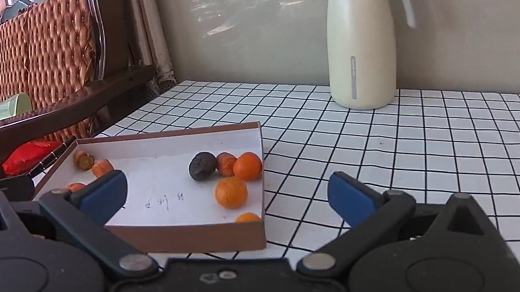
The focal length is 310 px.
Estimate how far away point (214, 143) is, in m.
0.483
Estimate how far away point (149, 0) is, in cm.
81.7
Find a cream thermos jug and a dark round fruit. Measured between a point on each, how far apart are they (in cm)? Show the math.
Cream thermos jug: pixel (361, 34), depth ~ 48.0 cm
Dark round fruit: pixel (203, 166), depth ~ 41.0 cm
Difference in the image plane ~ 32.5 cm
Depth difference = 48.0 - 41.0 = 7.0 cm
Total distance = sqrt(difference in the image plane**2 + depth difference**2) = sqrt(32.5**2 + 7.0**2) = 33.2 cm
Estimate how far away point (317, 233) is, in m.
0.301
